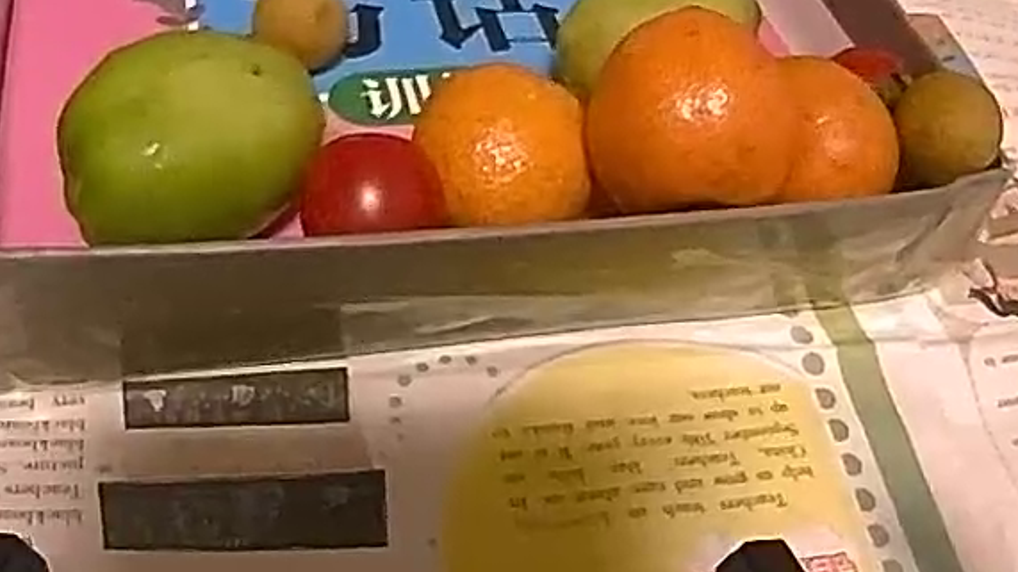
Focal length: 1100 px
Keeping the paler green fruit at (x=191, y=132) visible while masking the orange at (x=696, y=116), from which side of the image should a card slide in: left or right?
right
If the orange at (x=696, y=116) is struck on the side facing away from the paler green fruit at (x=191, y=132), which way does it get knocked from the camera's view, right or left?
left
